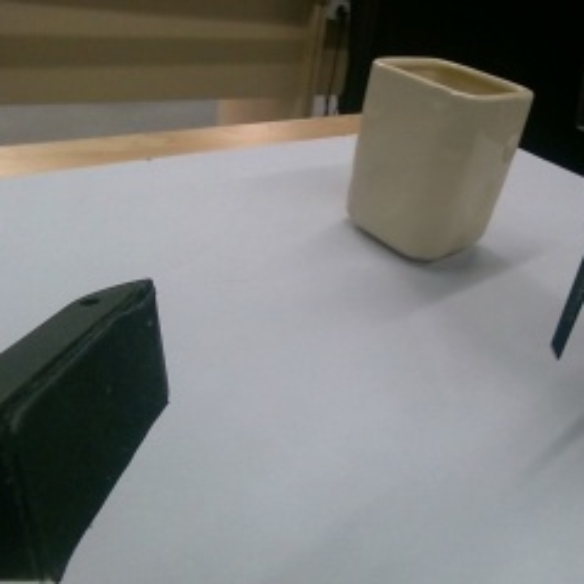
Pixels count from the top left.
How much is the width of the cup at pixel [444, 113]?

Approx. 94 mm

